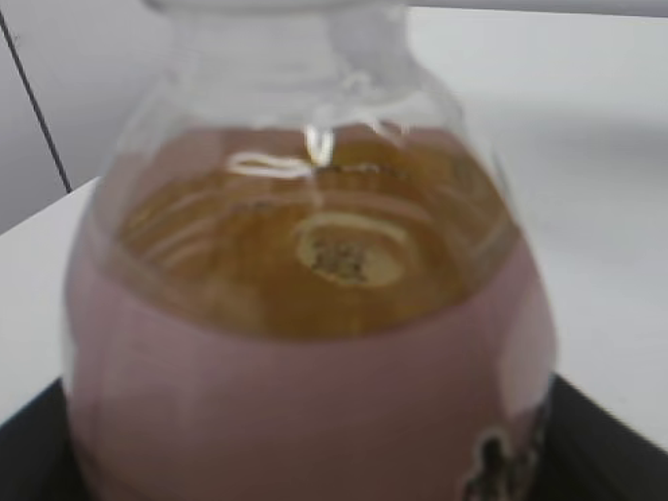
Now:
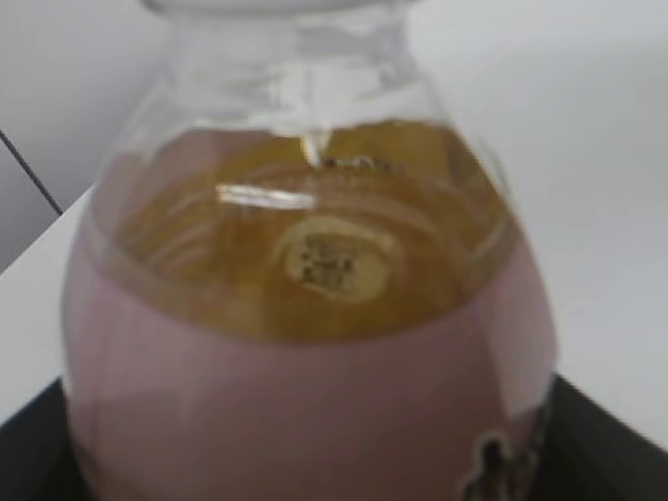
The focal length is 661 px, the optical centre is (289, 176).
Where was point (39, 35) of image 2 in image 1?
[95, 16]
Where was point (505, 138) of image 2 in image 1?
[537, 212]
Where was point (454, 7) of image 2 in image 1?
[505, 79]
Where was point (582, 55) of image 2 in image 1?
[627, 151]
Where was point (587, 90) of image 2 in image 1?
[628, 185]
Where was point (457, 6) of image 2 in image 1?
[508, 79]
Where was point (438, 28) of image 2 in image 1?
[485, 96]
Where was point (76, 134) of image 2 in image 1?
[105, 119]
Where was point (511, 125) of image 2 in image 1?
[545, 202]
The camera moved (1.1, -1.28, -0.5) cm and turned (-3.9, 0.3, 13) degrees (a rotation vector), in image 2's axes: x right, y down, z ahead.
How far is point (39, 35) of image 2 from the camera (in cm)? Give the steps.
In image 1: (95, 16)
Lens distortion: small
With the camera's turn undone = (95, 16) rotated by (3.9, -0.3, -13) degrees = (51, 17)
Parallax in y = 17 - 35 = -18 px
Pixels from centre = 17 - 176 = -159 px
Depth = (focal length * move down - pixels from centre * move ahead) / parallax = (661 * (-1.28) - (-159) * (-0.5)) / (-18) = (-846.08 - 79.5) / (-18) = -925.58 / (-18) = 51.4 cm
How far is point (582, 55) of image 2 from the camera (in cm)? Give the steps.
In image 1: (627, 151)
Lens distortion: small
With the camera's turn undone = (627, 151) rotated by (3.9, -0.3, -13) degrees = (606, 31)
Parallax in x = 606 - 582 = 24 px
Pixels from centre = 606 - 289 = 317 px
Depth = (focal length * move right - pixels from centre * move ahead) / parallax = (661 * 1.1 - 317 * (-0.5)) / 24 = (727.1 - (-158.5)) / 24 = 885.6 / 24 = 36.9 cm
